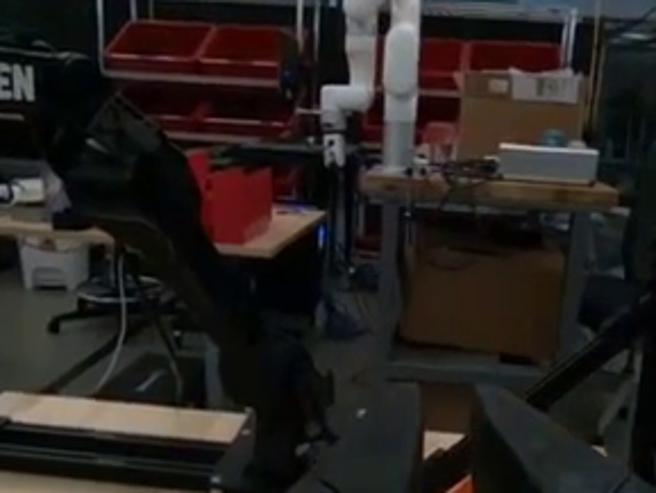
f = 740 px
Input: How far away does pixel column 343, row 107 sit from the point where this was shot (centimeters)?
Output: 252.3 cm
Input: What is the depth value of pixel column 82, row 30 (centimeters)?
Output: 535.1 cm
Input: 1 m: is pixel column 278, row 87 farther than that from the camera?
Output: Yes
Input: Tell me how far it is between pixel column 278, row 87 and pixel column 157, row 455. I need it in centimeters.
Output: 292.9 cm
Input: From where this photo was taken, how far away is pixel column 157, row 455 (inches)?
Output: 32.6 in
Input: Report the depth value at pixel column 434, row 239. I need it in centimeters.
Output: 267.4 cm
